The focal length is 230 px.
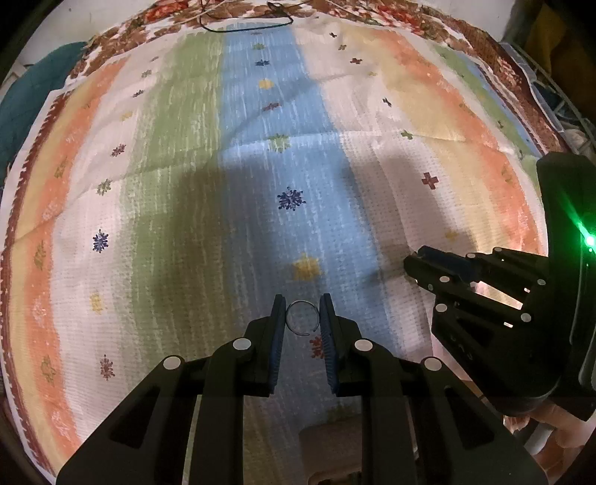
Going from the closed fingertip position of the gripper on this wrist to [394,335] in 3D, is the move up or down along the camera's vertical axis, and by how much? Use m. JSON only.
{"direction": "down", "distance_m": 0.035}

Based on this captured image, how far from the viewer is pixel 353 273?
0.562 ft

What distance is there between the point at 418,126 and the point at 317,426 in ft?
1.057

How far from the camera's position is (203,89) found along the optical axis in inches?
8.62

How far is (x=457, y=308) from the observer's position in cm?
10.9

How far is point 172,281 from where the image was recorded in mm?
155

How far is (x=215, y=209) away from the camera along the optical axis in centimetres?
17.7

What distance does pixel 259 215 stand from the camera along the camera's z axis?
179mm

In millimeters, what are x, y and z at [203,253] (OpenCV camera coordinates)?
(-75, 6, 165)

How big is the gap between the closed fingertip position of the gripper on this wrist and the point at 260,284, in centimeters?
4.5

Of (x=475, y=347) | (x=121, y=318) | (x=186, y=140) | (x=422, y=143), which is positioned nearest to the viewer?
(x=475, y=347)

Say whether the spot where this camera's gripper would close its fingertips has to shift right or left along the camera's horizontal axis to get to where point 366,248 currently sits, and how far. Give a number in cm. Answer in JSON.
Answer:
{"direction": "right", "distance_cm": 5.2}

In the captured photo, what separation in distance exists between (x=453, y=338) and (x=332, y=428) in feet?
0.379

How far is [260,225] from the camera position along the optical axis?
6.97 inches

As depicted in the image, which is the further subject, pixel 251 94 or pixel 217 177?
pixel 251 94

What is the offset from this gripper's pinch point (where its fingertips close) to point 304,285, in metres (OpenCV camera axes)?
(0.002, -0.006, 0.036)

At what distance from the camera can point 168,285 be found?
15.3cm

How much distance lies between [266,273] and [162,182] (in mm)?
130

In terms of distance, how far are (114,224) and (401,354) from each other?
27.6cm

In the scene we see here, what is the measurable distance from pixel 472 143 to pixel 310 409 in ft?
1.224

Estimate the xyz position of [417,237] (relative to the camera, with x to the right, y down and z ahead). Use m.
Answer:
(0.101, -0.008, 0.183)

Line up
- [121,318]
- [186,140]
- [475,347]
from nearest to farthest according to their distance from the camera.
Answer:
[475,347] < [121,318] < [186,140]

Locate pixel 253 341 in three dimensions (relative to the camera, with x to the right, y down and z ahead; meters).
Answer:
(-0.018, 0.035, 0.077)

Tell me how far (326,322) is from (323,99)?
0.770 feet

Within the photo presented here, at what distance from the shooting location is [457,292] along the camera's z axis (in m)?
0.111

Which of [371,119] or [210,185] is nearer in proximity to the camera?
[210,185]

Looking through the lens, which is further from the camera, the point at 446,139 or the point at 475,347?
the point at 446,139
